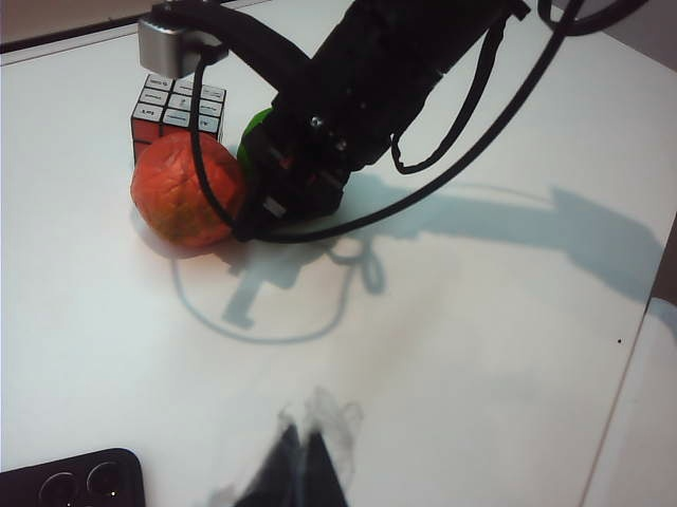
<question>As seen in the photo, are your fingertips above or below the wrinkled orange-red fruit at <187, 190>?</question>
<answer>In the photo, the fingertips are below the wrinkled orange-red fruit at <187, 190>.</answer>
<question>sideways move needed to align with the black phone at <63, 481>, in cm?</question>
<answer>About 12.3 cm to the left.</answer>
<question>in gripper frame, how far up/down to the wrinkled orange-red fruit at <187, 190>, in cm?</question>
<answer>You'd move 2.7 cm down.</answer>
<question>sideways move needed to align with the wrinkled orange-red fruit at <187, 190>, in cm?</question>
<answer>About 8.9 cm to the left.</answer>
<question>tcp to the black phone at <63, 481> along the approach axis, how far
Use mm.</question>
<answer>78 mm more.</answer>
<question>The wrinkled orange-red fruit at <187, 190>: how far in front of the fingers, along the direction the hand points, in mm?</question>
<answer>207 mm.</answer>
